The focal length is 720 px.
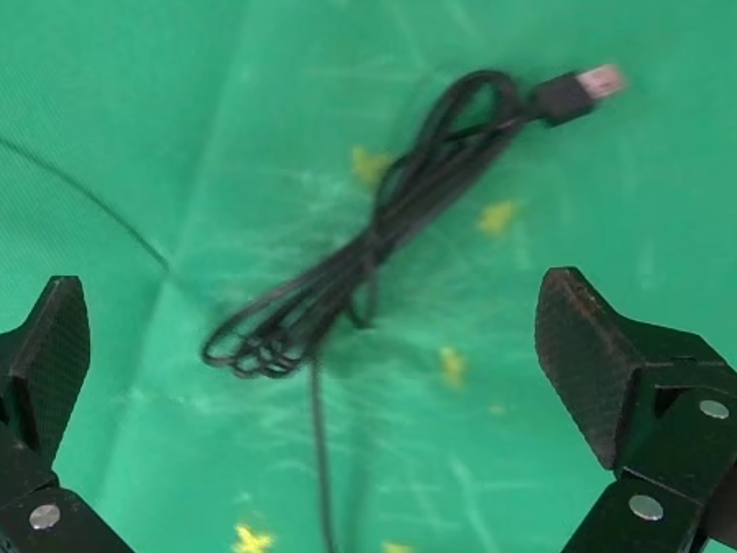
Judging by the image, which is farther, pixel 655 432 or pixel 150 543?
pixel 150 543

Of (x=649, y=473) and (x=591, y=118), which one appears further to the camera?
(x=591, y=118)

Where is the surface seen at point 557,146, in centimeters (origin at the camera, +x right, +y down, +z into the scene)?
(7.2, -5.0, 28.8)

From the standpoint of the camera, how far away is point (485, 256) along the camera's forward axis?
0.29 meters

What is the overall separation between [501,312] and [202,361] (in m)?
0.12

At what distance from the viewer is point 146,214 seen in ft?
0.78

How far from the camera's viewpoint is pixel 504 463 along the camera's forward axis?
306 millimetres

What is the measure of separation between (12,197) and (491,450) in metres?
0.21

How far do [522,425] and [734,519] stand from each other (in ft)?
0.65

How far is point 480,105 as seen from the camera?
273mm

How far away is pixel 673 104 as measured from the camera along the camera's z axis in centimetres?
30.4

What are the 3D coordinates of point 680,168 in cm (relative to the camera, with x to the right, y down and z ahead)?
(12.5, -4.4, 31.0)

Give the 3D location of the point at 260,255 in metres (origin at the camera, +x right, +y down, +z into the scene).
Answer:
(-0.039, -0.008, 0.253)

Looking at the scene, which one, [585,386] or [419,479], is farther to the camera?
[419,479]

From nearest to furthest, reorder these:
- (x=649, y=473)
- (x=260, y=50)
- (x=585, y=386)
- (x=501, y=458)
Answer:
1. (x=649, y=473)
2. (x=585, y=386)
3. (x=260, y=50)
4. (x=501, y=458)

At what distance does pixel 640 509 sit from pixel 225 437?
19.7 centimetres

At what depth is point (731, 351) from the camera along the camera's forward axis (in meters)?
0.33

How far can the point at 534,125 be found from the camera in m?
0.28

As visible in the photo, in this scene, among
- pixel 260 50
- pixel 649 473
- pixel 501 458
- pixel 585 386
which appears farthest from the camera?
pixel 501 458

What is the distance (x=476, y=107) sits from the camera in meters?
0.27

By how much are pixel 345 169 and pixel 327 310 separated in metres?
0.05

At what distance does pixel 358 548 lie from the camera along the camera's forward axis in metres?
0.29

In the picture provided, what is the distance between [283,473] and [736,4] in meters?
0.26
